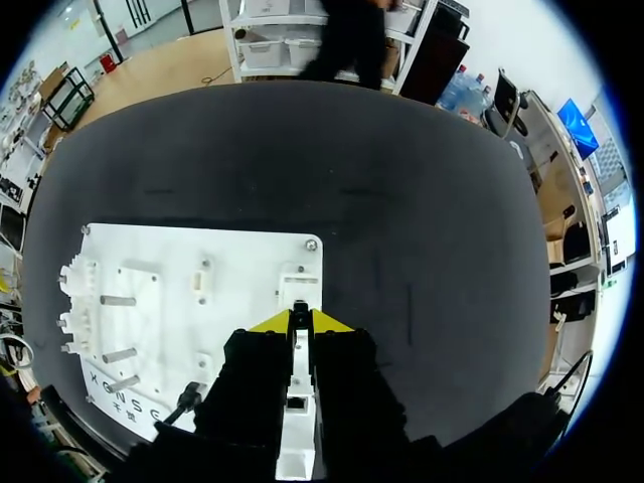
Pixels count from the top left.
### I need to know: is point (406, 369) nearer the camera than point (328, 110) is? Format: JSON
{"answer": true}

### Find the depth of point (194, 349). In cm, please. A rough figure will do. Format: JSON
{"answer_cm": 14}

### Determine whether point (288, 108) is positioned farther from the camera than point (208, 375). Format: JSON
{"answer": true}

